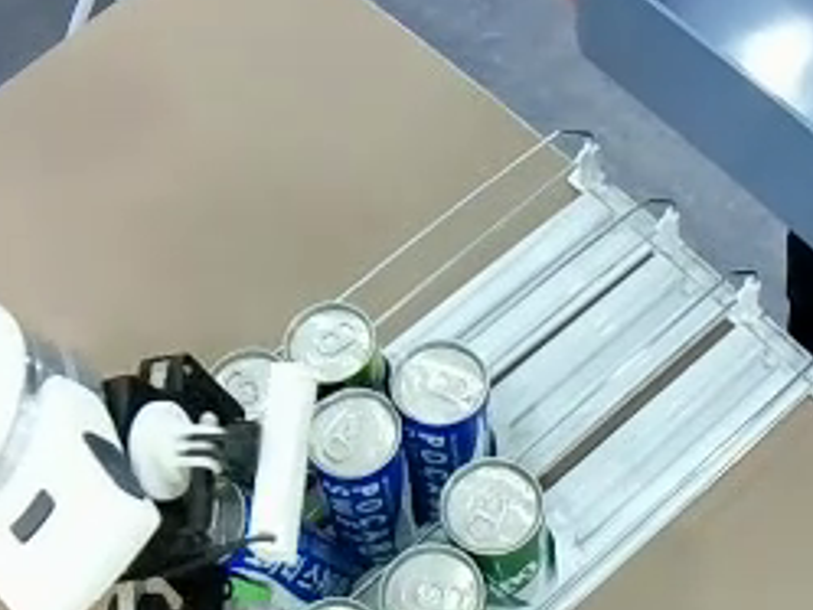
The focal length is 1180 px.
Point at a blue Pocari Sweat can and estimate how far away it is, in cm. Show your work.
Position in the image: (435, 386)
Edges: (403, 433), (488, 433)
Size in the image = 488 - 403 = 85 px
True size ~ 4.5 cm
Distance = focal length * true size / size in the image = 1180 * 4.5 / 85 = 62.5 cm
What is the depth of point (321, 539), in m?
0.630
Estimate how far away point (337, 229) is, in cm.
81.4
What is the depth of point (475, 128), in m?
0.840
